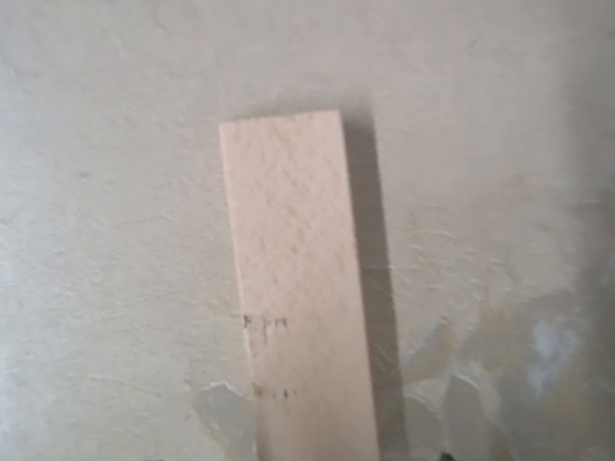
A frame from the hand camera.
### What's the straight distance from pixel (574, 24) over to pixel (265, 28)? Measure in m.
Roughly 0.088 m.

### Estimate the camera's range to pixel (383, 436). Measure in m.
About 0.133 m.

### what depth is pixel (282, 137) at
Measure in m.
0.115 m.

